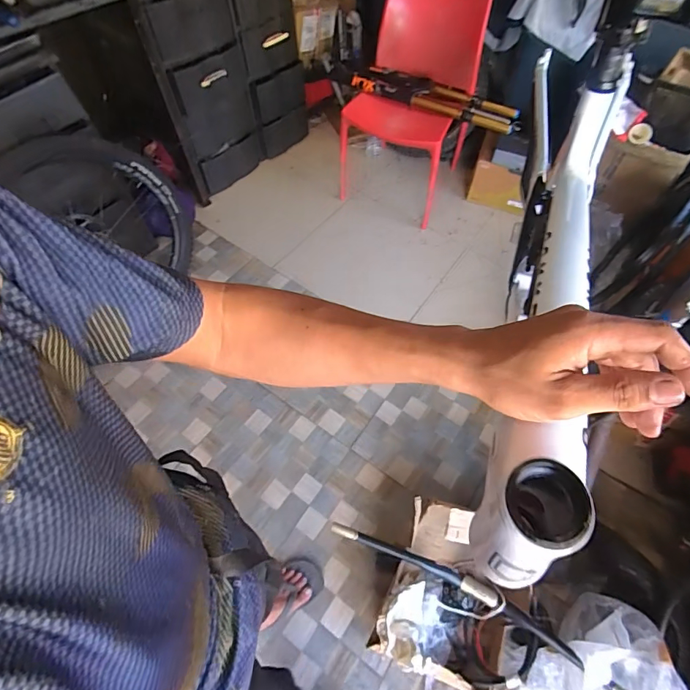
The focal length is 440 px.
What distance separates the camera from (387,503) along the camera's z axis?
136.6 cm

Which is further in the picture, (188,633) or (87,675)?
(188,633)

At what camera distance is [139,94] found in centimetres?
171.2

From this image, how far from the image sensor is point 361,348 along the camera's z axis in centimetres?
33.3

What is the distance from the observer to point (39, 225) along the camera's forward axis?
0.273 m

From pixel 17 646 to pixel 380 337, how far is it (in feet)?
0.786

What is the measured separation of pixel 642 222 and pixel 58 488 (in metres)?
2.044

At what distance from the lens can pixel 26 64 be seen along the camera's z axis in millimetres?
1164

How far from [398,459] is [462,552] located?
32.6 cm

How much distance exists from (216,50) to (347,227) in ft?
2.826

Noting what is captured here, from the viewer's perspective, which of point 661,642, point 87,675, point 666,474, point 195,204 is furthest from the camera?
point 195,204

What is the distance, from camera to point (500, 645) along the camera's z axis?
3.677 feet

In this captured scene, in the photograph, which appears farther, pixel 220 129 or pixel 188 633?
pixel 220 129

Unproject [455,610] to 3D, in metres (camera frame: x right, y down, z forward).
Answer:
(0.282, 0.638, 1.139)

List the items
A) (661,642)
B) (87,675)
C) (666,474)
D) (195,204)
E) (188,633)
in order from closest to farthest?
(87,675) → (188,633) → (661,642) → (666,474) → (195,204)

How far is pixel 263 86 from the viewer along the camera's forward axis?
1737 millimetres

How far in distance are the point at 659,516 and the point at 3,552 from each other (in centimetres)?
156.8

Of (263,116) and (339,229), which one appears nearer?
(263,116)

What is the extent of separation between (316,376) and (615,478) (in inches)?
56.40

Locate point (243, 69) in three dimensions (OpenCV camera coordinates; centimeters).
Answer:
(-39.0, -108.3, 164.0)

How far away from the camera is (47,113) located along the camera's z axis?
4.043 ft

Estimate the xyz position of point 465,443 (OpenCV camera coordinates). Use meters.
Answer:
(0.399, 0.306, 1.431)

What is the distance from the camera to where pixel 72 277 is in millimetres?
282
